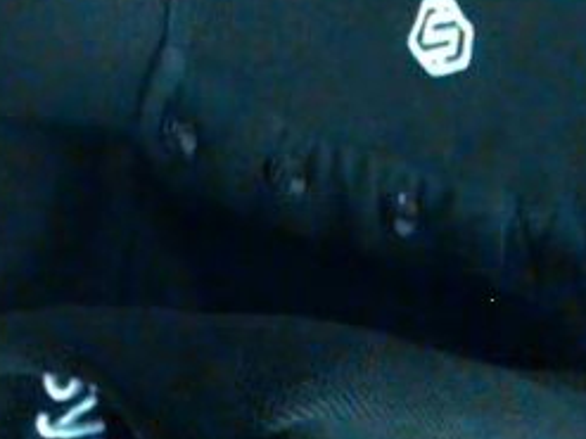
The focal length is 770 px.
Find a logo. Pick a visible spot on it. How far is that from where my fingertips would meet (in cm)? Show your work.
Where the fingertips would meet: at (228, 438), depth ~ 9.5 cm
Logo: at (442, 32), depth ~ 22.5 cm
Forward = object depth - fingertip depth = 22.5 - 9.5 = 13.0 cm
Right of the fingertips ~ 6.1 cm
Down from the fingertips ~ -7.3 cm
Distance = sqrt(forward**2 + right**2 + down**2) = sqrt(13.0**2 + 6.1**2 + (-7.3)**2) = 16.1 cm
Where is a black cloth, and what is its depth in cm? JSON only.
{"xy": [157, 117], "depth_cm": 18.5}
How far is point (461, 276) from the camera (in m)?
0.226
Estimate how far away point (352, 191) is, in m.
0.213
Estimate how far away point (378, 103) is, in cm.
21.7
